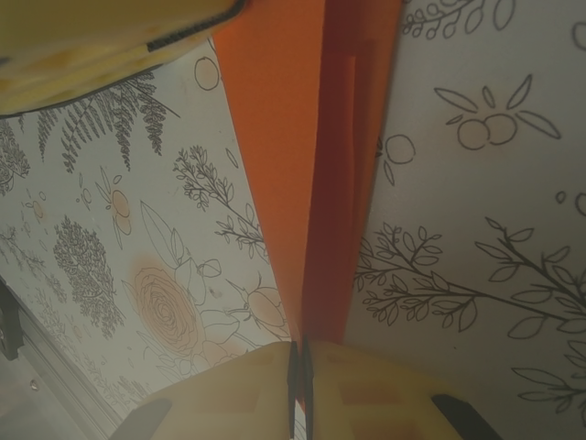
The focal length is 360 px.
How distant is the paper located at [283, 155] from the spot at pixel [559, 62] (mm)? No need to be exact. About 49 mm.
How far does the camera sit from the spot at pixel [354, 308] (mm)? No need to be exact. About 85 mm.
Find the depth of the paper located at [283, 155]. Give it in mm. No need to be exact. About 77 mm.
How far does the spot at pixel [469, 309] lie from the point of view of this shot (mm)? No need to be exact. About 69 mm.
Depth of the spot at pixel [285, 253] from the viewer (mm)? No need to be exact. About 86 mm.
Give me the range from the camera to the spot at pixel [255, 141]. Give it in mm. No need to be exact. About 81 mm.
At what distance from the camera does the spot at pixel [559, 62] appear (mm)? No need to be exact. About 51 mm.
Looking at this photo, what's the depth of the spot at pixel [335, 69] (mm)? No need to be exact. About 66 mm.
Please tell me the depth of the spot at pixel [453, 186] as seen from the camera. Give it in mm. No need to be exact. About 64 mm.
